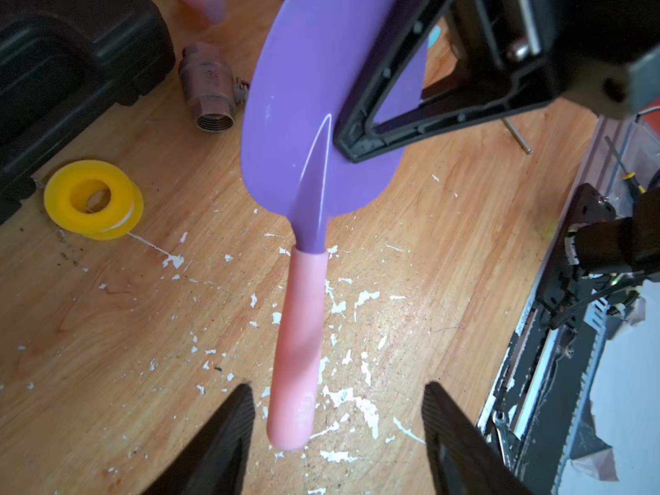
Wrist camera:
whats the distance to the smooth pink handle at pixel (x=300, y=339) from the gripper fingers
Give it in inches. About 1.2 in straight-line.
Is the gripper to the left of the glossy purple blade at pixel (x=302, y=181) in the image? No.
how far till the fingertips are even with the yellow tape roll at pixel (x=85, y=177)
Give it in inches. About 6.1 in, forward only.
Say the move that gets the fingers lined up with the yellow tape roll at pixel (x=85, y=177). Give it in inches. 7.9 in left and 1.2 in up, roughly.
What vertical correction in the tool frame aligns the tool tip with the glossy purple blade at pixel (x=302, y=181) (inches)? Move 2.2 in up.
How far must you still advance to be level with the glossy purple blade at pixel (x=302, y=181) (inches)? Roughly 1.9 in.
